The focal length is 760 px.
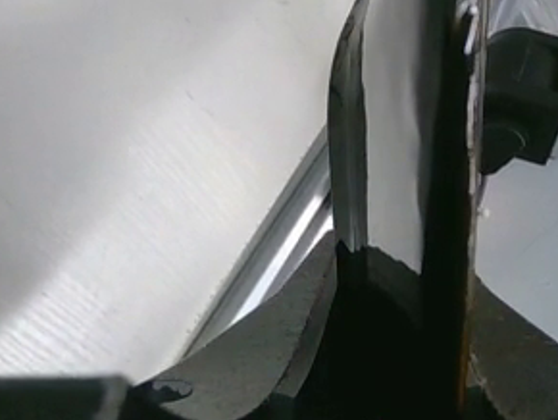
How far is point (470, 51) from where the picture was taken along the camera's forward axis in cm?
7.0

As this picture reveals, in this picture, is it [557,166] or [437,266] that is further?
[557,166]

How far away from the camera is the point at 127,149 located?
1.419 feet

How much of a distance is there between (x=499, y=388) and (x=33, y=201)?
0.353 meters

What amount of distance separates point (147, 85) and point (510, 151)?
0.774 feet

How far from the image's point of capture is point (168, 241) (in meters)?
0.444

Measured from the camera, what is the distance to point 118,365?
417 mm

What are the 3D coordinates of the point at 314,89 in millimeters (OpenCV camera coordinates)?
(26, -86, 536)

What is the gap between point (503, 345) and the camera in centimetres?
8.6

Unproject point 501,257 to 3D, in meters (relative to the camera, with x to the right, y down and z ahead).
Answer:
(0.202, 0.043, 0.671)

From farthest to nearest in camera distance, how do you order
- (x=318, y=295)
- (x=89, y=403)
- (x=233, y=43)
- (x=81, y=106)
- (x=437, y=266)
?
1. (x=233, y=43)
2. (x=81, y=106)
3. (x=318, y=295)
4. (x=437, y=266)
5. (x=89, y=403)

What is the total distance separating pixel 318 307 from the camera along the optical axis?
4.04 inches

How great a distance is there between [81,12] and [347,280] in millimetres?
349

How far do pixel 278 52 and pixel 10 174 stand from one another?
202mm

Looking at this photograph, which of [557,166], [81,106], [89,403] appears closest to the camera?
[89,403]

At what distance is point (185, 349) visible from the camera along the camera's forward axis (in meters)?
0.444

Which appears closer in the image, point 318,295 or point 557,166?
point 318,295

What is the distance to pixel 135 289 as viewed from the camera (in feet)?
1.404

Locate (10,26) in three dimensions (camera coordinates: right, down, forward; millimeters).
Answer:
(-133, -93, 396)

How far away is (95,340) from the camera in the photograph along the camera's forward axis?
0.409 m

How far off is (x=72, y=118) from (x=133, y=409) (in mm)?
394

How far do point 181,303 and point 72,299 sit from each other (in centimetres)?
6.5

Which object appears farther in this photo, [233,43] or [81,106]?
[233,43]
